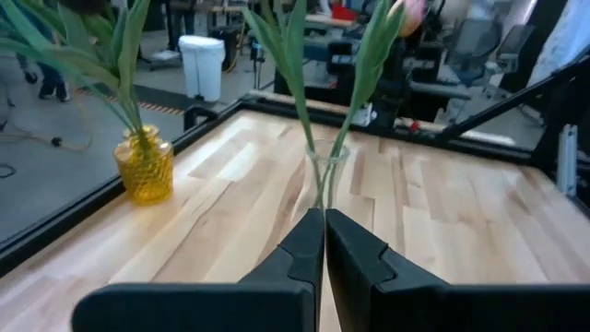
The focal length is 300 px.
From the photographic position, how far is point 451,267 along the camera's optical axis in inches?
14.62

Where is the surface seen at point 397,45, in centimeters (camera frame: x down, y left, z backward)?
(-19.3, -15.7, -46.6)

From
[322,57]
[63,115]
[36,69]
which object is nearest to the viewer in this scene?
[322,57]

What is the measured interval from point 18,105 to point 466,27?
184.69 inches

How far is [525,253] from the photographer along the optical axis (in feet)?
1.35

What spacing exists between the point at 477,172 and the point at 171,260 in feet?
1.96

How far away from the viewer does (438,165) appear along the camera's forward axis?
0.62 metres

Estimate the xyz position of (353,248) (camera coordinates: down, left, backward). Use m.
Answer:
(0.020, -0.014, -0.073)

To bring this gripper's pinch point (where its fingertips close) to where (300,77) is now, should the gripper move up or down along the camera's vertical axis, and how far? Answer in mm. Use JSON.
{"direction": "up", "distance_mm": 100}

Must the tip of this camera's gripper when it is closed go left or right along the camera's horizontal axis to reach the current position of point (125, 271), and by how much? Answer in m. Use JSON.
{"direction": "left", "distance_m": 0.193}

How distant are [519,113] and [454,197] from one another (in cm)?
475.1

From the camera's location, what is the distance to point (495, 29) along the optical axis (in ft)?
11.19

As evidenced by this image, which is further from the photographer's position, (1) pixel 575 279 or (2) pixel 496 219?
(2) pixel 496 219

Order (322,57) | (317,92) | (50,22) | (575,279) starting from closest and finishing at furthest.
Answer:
(50,22) < (575,279) < (322,57) < (317,92)

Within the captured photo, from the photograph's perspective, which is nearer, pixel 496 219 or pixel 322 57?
pixel 496 219

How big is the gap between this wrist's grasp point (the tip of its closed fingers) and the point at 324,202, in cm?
22.7

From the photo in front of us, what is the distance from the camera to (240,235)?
1.252ft

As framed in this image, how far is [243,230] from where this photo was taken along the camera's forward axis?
39.1 cm

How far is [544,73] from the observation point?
4.04m

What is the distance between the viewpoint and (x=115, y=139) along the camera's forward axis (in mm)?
2304

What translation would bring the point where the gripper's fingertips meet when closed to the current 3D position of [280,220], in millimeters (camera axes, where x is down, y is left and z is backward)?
(53, 34, -306)

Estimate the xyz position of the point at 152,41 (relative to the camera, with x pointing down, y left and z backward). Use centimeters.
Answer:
(-200.1, 229.0, -467.6)

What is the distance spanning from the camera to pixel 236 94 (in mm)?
3489

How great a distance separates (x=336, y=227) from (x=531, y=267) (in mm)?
435

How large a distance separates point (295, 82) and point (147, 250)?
25.4 centimetres

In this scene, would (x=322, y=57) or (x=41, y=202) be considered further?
(x=41, y=202)

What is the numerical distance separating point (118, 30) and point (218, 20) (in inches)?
210.17
